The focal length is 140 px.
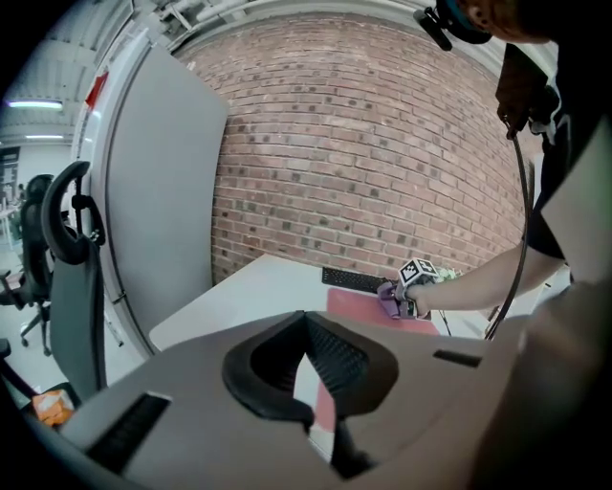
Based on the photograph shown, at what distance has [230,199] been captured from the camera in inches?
27.83

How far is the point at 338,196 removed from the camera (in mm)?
617

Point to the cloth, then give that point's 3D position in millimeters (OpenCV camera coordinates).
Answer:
(391, 308), at (279, 209, 394)

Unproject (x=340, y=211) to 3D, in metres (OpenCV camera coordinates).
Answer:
(0.168, -0.140, 0.631)

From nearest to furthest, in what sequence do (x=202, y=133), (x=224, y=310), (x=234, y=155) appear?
(x=224, y=310) < (x=202, y=133) < (x=234, y=155)

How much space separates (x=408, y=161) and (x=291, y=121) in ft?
1.885

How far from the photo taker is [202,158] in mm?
505

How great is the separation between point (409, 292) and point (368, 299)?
0.628 ft

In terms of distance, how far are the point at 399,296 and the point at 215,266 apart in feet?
3.150

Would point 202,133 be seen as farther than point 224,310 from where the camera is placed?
Yes

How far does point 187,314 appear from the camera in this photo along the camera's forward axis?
275mm

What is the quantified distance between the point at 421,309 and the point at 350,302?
0.224 metres

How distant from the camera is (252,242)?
74.5cm

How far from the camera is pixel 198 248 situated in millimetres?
628

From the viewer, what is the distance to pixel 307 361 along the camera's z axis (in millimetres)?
242

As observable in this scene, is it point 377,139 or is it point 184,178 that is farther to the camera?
point 377,139

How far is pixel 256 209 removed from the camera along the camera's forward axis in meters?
0.696

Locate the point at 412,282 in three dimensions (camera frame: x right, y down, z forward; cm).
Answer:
(28.7, 10.5, 32.1)
